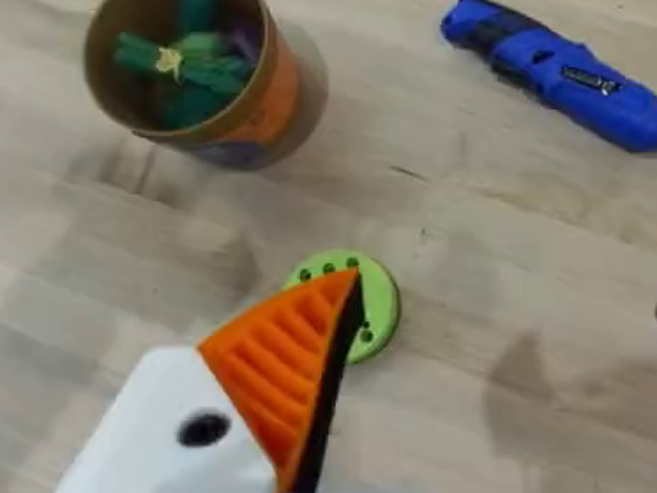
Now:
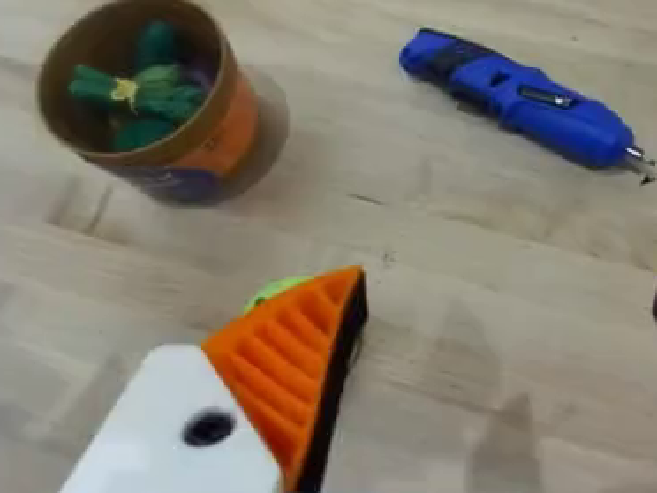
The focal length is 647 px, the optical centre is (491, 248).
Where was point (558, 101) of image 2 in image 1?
[602, 84]
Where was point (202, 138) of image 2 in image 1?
[247, 115]
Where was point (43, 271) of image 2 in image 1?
[93, 226]
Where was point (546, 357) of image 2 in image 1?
[573, 337]
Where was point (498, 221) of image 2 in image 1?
[534, 201]
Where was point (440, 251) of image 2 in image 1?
[475, 227]
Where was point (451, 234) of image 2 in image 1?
[486, 211]
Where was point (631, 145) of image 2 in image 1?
out of view
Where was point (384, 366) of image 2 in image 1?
[416, 336]
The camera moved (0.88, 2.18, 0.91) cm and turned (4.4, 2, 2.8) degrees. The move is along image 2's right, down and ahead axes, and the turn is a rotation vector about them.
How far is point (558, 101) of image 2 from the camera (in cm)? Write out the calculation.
Match in image 1: (602, 84)
Lens distortion: small
Corrected for the turn = (602, 84) rotated by (-4.4, -2, -2.8) degrees = (570, 132)
Parallax in y = 132 - 101 = 31 px
Pixels from centre = 132 - 248 = -116 px
Depth = (focal length · move down - pixels from centre · move ahead) / parallax = (647 · 2.18 - (-116) · 0.91) / 31 = (1410.46 - (-105.56)) / 31 = 1516.02 / 31 = 48.9 cm
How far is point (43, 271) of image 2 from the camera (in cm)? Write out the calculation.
Match in image 1: (93, 226)
Lens distortion: small
Corrected for the turn = (93, 226) rotated by (-4.4, -2, -2.8) degrees = (61, 296)
Parallax in y = 296 - 271 = 25 px
Pixels from centre = 296 - 248 = 48 px
Depth = (focal length · move down - pixels from centre · move ahead) / parallax = (647 · 2.18 - 48 · 0.91) / 25 = (1410.46 - 43.68) / 25 = 1366.78 / 25 = 54.7 cm
